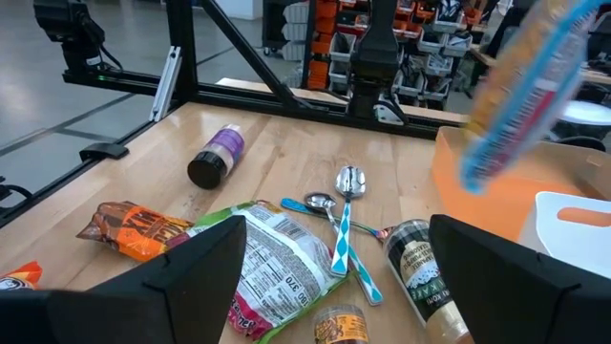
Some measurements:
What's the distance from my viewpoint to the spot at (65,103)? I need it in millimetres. 2516 mm.
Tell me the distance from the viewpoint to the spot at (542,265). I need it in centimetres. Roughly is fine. 7 cm.
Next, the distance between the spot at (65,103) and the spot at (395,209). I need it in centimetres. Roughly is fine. 305 cm.
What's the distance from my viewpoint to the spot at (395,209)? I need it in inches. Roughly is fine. 16 in.
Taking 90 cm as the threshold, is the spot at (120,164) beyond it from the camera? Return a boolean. False
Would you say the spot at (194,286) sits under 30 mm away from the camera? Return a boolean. False
